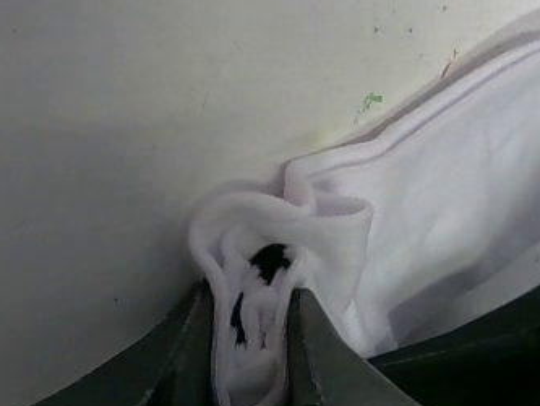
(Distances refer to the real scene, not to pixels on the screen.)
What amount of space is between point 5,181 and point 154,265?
39 millimetres

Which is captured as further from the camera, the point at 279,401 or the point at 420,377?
the point at 420,377

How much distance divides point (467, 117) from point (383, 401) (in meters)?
0.123

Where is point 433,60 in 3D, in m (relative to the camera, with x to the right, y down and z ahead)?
(0.045, -0.039, 0.174)

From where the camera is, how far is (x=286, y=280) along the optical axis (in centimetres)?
15.0

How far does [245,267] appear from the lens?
0.149 meters

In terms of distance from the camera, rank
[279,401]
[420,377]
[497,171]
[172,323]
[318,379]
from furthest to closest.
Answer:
[497,171] > [420,377] > [279,401] > [172,323] > [318,379]

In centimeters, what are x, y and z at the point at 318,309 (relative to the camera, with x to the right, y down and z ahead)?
(1.0, 2.2, 12.9)

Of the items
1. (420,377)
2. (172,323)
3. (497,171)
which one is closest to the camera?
(172,323)

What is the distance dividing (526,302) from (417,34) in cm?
8.5

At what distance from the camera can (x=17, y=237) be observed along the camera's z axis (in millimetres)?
118

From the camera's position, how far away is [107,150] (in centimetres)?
12.3

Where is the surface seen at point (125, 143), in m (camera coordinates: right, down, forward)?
(-0.028, -0.011, 0.125)

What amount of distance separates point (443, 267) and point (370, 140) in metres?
0.064

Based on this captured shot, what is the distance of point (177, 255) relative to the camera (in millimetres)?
143

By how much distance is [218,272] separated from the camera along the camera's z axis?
0.144m

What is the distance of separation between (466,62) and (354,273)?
2.77 inches

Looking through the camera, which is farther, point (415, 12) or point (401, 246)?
point (401, 246)

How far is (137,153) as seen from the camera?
127 millimetres

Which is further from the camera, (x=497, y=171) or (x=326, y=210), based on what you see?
(x=497, y=171)

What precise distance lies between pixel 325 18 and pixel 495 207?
10.3cm

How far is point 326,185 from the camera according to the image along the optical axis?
15.9cm

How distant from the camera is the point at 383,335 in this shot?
195 mm
